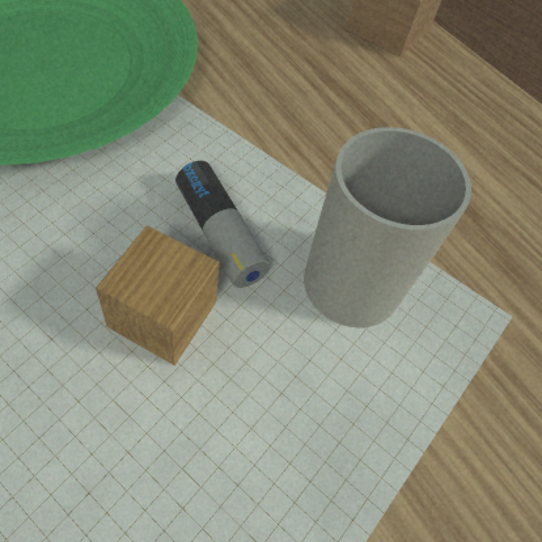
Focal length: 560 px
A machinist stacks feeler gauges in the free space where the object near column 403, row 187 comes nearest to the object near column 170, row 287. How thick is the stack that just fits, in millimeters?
44
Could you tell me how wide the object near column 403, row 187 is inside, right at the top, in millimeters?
47
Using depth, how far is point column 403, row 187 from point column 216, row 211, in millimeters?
89
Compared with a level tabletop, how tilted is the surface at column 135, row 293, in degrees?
0
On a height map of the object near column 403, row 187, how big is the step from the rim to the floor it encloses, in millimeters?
81
